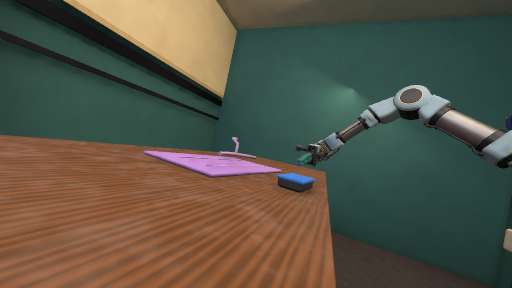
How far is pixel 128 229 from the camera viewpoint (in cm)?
16.1

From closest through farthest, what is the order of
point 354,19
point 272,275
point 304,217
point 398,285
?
point 272,275 < point 304,217 < point 398,285 < point 354,19

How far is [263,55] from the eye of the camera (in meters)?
2.738

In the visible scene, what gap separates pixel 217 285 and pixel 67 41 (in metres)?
1.828

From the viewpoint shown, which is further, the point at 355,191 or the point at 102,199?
the point at 355,191

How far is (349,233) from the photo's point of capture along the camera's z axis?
2139 millimetres

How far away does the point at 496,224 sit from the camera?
171.8 cm

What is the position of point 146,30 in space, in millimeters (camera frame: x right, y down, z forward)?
(-972, -1008, 1598)

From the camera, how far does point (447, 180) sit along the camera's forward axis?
1.870 meters

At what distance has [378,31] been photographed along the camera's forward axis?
2.214 metres

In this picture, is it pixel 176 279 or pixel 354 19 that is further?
pixel 354 19

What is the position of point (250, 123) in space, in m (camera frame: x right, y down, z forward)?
(-0.083, -0.309, 2.717)

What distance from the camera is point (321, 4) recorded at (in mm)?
2145

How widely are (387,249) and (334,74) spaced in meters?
2.153

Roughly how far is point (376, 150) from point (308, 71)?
4.356ft

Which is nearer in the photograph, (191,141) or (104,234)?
(104,234)

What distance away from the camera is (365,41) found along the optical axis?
2.256 metres

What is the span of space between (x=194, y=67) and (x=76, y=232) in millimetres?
2364

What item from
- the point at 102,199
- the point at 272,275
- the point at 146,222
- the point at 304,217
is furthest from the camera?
the point at 304,217

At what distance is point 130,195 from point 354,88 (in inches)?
101.21

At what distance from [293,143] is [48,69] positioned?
2.310 m

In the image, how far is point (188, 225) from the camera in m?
0.190

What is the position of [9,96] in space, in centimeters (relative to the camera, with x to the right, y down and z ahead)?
(-141.9, -27.3, 103.6)
